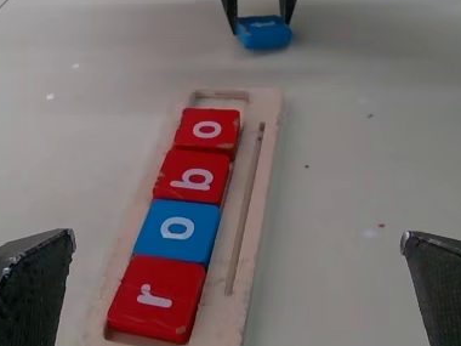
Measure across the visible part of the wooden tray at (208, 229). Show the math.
Actual size ≈ 5.8 cm
Endpoints: (128, 215), (259, 239)
Size in pixels = √((259 − 128)² + (239 − 215)²) = 133 px
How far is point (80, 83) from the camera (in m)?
0.290
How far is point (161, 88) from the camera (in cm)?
27.9
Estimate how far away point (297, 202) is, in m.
0.211
